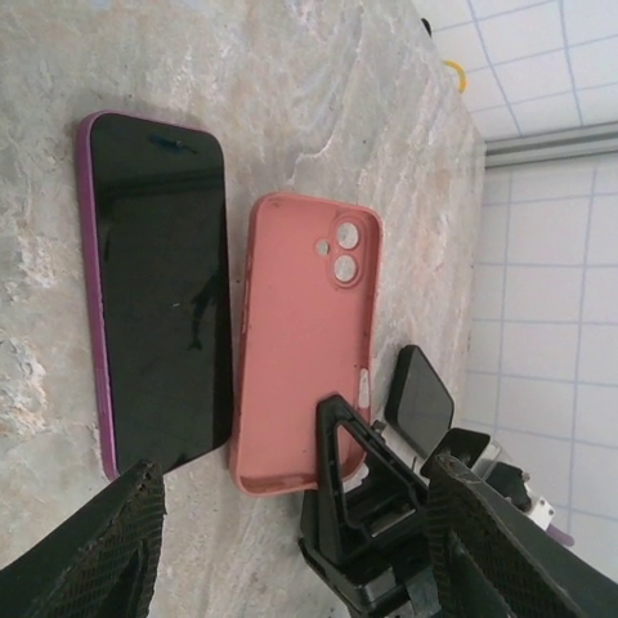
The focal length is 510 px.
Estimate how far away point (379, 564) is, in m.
0.241
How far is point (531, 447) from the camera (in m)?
0.614
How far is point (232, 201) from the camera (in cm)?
25.5
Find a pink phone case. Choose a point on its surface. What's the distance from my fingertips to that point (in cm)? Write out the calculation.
Where the fingertips would meet: pixel (296, 485), depth ≈ 9.6 cm
Pink phone case: pixel (304, 335), depth ≈ 26.1 cm
Ahead = object depth - fingertip depth = 26.1 - 9.6 = 16.5 cm
Right of the fingertips ≈ 0.6 cm
Down from the fingertips ≈ -2.1 cm
Straight-line distance = √(ahead² + right² + down²) = √(16.5² + 0.6² + (-2.1)²) = 16.6 cm
